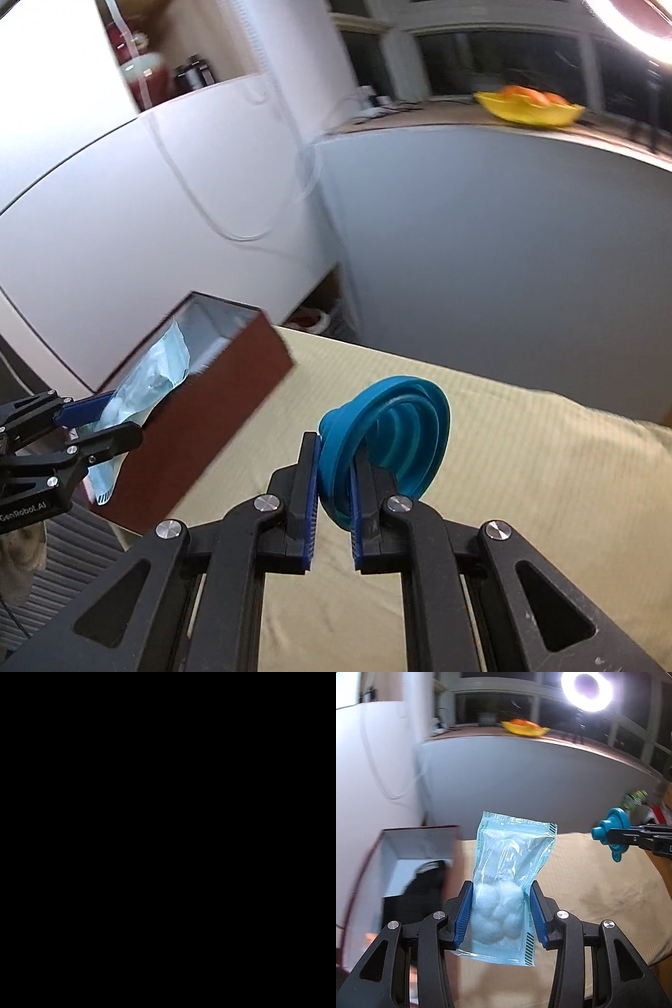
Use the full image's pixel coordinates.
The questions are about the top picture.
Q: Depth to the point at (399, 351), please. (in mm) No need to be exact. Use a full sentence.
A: The estimated depth of the point at (399, 351) from the camera is 955 mm.
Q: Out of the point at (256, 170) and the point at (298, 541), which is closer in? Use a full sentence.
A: Of the two, the point at (256, 170) and the point at (298, 541), the one nearest the camera is the point at (298, 541).
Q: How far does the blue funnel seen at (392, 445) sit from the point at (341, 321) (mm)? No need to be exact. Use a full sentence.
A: From the point at (341, 321) to the blue funnel seen at (392, 445) it is 809 mm.
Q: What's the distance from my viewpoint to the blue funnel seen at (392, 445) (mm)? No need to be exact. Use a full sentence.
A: The depth of the blue funnel seen at (392, 445) is 125 mm.
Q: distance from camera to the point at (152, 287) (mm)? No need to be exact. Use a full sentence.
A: Measured from the camera, the point at (152, 287) is 440 mm away.
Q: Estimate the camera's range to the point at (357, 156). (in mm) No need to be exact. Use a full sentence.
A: The distance between the lens and the point at (357, 156) is 580 mm.
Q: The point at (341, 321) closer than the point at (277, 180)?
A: no
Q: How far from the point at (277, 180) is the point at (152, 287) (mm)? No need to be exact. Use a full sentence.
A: The point at (277, 180) lies at a distance from the point at (152, 287) of about 327 mm.
